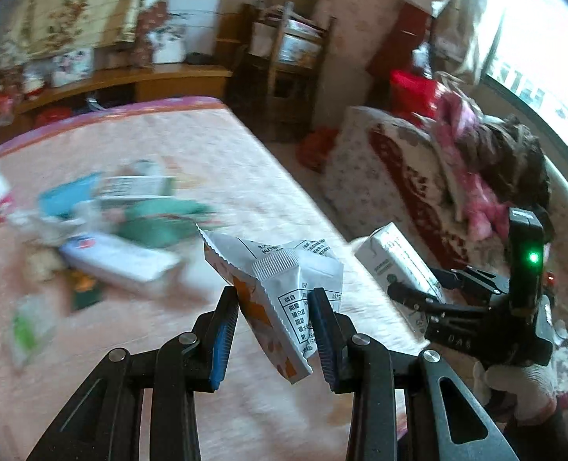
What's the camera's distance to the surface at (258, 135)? Approximately 1.402 meters.
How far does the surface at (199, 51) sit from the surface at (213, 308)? Approximately 1.670 meters.
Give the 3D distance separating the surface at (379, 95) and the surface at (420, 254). Approximately 1.177 meters.
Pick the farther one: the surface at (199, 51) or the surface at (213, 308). The surface at (199, 51).
